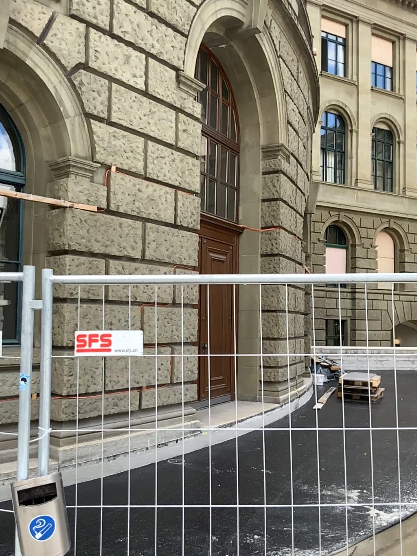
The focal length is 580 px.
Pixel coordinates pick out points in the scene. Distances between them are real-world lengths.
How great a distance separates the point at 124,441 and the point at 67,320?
0.53m

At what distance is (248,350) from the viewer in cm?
231

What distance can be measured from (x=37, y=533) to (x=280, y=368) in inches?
42.7

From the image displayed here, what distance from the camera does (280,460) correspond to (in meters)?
2.27

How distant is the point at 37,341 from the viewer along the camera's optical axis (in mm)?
2223

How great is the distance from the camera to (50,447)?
7.35 feet

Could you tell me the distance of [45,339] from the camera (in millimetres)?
2205

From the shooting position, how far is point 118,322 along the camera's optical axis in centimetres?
232

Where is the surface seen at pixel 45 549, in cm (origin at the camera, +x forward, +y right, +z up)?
(202, -58, -97)

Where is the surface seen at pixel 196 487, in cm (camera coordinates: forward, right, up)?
(227, -5, -83)

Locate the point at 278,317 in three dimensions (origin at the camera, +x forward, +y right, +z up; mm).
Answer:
(2318, 279, -160)

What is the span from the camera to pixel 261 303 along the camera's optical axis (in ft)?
7.59

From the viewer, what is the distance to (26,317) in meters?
2.20

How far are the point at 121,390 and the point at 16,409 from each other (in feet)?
1.37

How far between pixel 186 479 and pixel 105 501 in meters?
0.33

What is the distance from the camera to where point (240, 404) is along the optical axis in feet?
7.55
